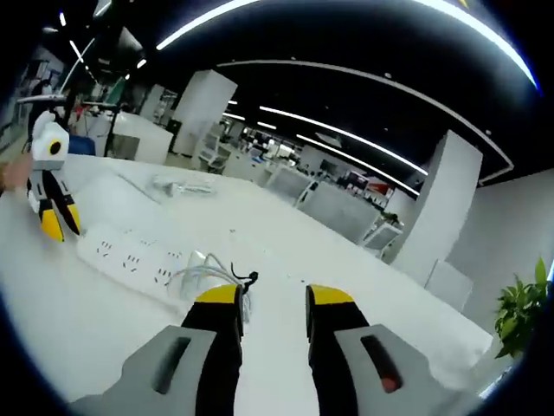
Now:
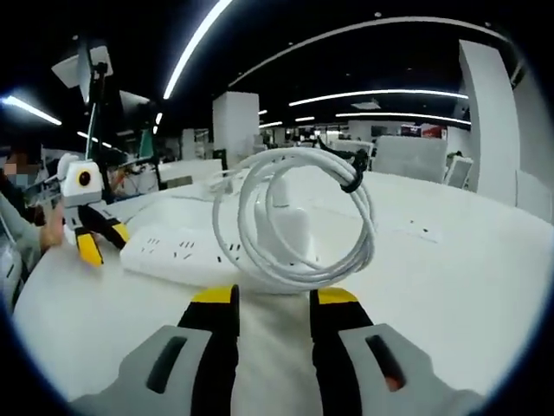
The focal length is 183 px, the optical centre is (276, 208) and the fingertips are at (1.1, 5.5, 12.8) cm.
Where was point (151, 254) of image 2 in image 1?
[104, 257]
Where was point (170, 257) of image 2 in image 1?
[120, 265]
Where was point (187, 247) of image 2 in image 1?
[133, 261]
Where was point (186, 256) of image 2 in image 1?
[132, 269]
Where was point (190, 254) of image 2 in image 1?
[135, 268]
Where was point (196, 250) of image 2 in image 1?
[139, 265]
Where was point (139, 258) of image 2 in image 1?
[94, 257]
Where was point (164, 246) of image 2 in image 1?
[114, 252]
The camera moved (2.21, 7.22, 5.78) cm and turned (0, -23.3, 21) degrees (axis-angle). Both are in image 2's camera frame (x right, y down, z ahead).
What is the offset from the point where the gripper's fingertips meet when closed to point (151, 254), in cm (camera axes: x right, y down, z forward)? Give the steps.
Same point in image 1: (104, 257)
Lens distortion: too large to triangulate
Depth ~ 14.8 cm
Right of the camera ~ -12.5 cm
Down from the camera ~ 4.6 cm
From the fingertips = (right, down, depth) - fingertips = (-12.5, 4.6, 14.8) - (1.1, 5.5, 12.8) = (-13.6, -0.9, 2.0) cm
Between the fingers? no
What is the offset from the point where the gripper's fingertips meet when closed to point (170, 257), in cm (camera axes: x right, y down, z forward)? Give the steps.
Same point in image 1: (120, 265)
Lens distortion: too large to triangulate
Depth ~ 14.5 cm
Right of the camera ~ -9.8 cm
Down from the camera ~ 4.6 cm
From the fingertips = (right, down, depth) - fingertips = (-9.8, 4.6, 14.5) - (1.1, 5.5, 12.8) = (-10.9, -0.9, 1.7) cm
Between the fingers? no
